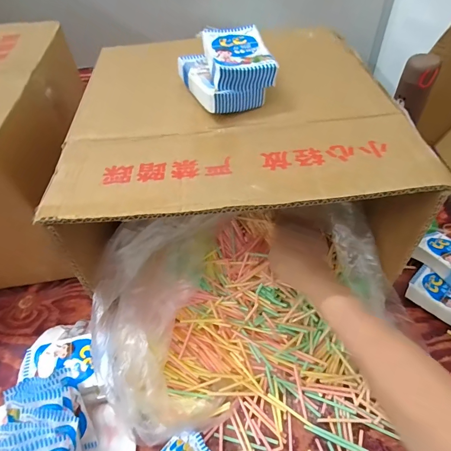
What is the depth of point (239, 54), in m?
0.393
